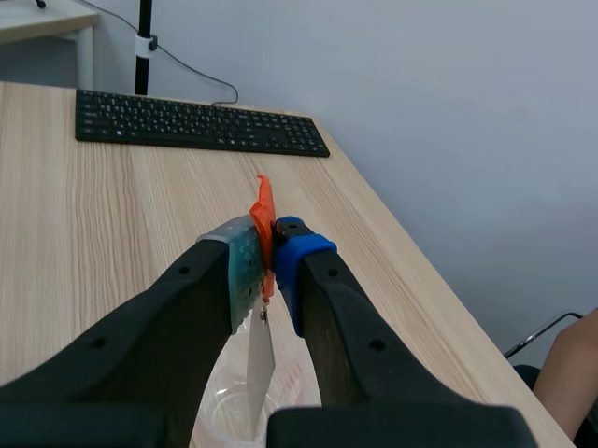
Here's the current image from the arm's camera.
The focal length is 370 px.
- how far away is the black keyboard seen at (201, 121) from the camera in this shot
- Around 61.0 centimeters
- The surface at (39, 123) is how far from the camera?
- Around 49.9 centimeters
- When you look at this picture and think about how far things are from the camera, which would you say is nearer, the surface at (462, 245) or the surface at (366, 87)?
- The surface at (366, 87)
